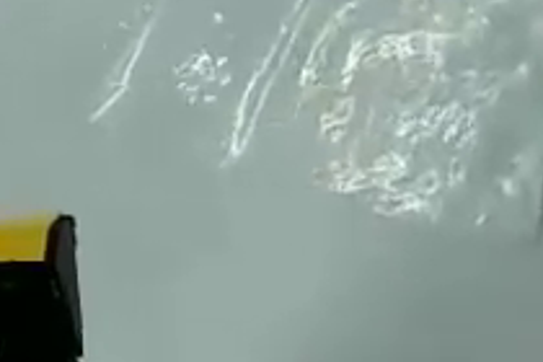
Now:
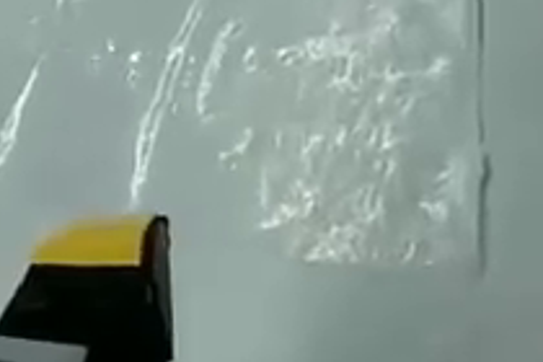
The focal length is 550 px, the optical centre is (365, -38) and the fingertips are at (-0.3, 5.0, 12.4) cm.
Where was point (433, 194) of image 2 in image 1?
[507, 174]
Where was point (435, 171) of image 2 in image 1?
[510, 156]
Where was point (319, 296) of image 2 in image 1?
[393, 253]
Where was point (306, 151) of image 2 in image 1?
[399, 126]
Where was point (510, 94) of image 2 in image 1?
out of view
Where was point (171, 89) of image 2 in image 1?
[280, 61]
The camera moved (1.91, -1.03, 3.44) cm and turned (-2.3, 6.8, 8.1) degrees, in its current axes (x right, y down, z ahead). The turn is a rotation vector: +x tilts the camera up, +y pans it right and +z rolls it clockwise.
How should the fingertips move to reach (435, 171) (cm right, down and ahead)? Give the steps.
Match in image 1: (510, 156)
Lens distortion: significant, but it mostly cancels in the depth
Corrected for the turn = (510, 156) rotated by (2.3, -6.8, -8.1) degrees = (464, 110)
Disparity in y = 110 - 171 = -61 px
Pixels from centre = 110 - (-38) = 148 px
Depth = (focal length * move down - pixels from centre * move ahead) / disparity = (550 * (-1.03) - 148 * 3.44) / (-61) = (-566.5 - 509.12) / (-61) = -1075.62 / (-61) = 17.6 cm
Right of the camera ≈ 2.4 cm
Down from the camera ≈ 7.1 cm
Offset = (right, down, depth) - fingertips = (2.4, 7.1, 17.6) - (-0.3, 5.0, 12.4) = (2.7, 2.1, 5.2) cm
Would closing now pinch that exact spot? no
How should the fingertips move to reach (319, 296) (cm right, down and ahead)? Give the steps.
Match in image 1: (393, 253)
Lens distortion: too large to triangulate
Depth by eye ≈ 15.7 cm
Right of the camera ≈ -1.5 cm
Down from the camera ≈ 11.0 cm
Offset = (right, down, depth) - fingertips = (-1.5, 11.0, 15.7) - (-0.3, 5.0, 12.4) = (-1.2, 6.0, 3.3) cm
Would closing now pinch that exact spot? no
